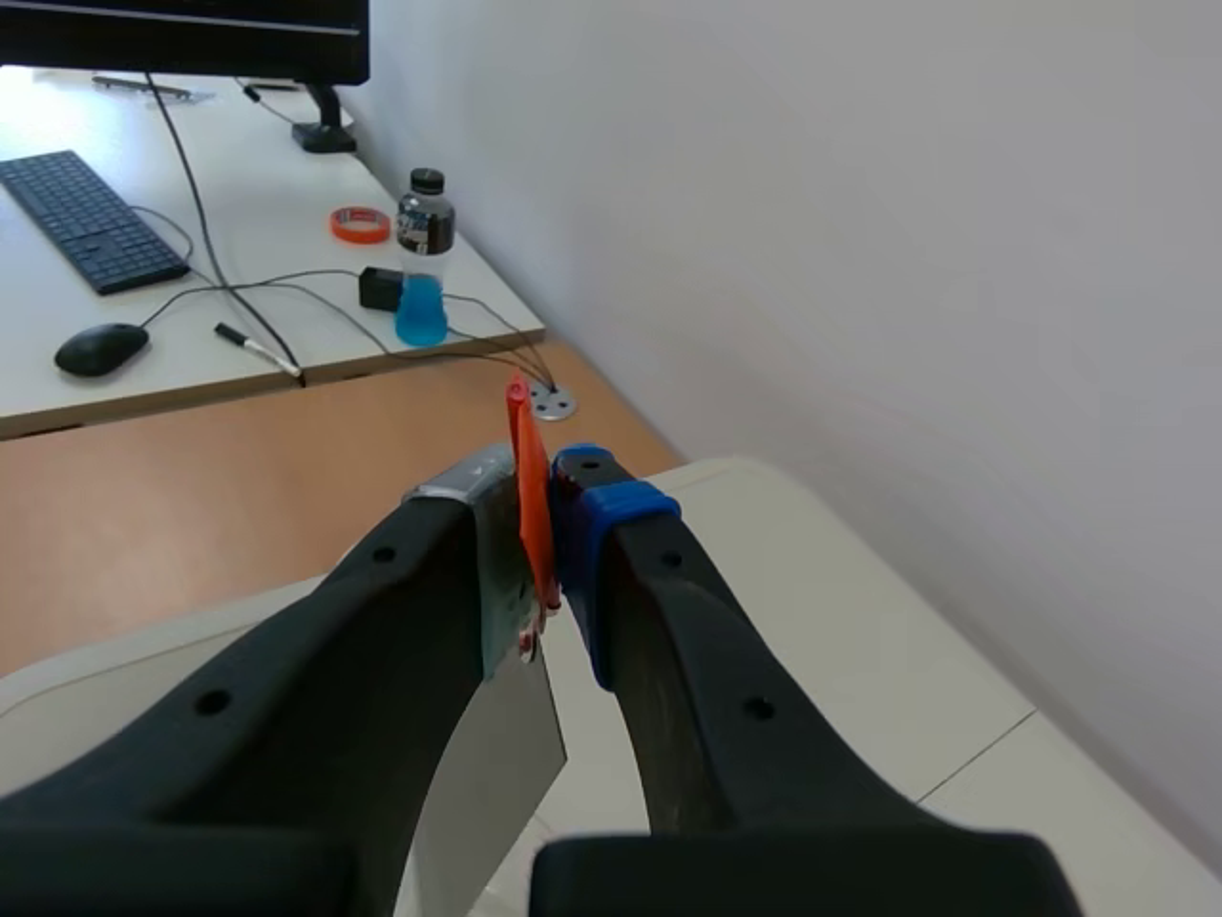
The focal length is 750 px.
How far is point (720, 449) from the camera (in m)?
0.870
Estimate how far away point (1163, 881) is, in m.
0.395
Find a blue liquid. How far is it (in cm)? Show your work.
Pixel: (422, 310)
Edges: (421, 276), (421, 344)
Span in pixels = 344 - 276 = 68 px
True span ~ 8.9 cm
Depth = focal length * true span / span in pixels = 750 * 8.9 / 68 = 98.2 cm
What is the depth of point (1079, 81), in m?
0.489
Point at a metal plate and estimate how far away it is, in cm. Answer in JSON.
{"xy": [554, 405], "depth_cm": 96.4}
